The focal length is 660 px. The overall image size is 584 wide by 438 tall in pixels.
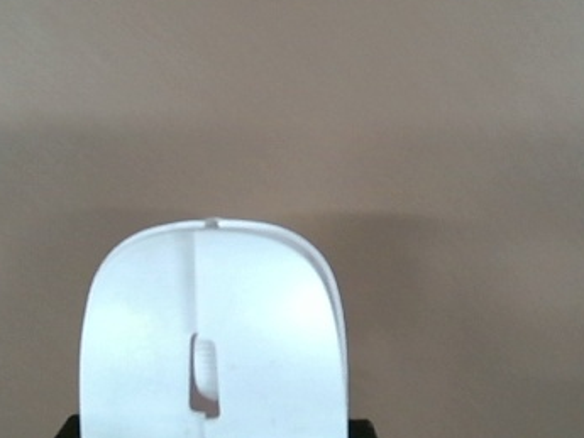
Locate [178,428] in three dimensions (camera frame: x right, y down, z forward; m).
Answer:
(-0.023, 0.042, 0.129)

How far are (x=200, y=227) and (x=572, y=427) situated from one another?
0.442ft

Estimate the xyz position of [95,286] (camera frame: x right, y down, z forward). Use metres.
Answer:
(-0.040, 0.014, 0.133)

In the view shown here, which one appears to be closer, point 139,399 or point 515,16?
point 139,399

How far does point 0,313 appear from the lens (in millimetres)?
201

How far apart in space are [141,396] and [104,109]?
93 mm

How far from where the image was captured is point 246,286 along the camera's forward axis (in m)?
0.127

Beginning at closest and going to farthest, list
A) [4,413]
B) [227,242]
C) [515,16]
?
[227,242] < [515,16] < [4,413]

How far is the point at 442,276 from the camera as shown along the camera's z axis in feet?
0.627

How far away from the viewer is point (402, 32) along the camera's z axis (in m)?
0.181

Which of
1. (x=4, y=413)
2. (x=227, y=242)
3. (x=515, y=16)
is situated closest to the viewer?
(x=227, y=242)

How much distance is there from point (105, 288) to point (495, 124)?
0.114 metres

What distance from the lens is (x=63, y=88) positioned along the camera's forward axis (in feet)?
0.618

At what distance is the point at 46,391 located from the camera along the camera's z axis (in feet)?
0.670

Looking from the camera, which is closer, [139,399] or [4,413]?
[139,399]

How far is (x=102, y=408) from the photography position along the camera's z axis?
13.2 cm

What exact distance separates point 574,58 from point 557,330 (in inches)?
3.01

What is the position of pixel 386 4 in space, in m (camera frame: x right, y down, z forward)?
(0.026, -0.058, 0.180)

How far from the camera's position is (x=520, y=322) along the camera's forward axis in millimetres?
192

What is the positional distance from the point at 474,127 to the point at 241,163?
0.216 ft

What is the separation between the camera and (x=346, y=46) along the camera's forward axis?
0.182 metres

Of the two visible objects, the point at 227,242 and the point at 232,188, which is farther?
the point at 232,188

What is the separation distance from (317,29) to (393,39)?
0.069 feet
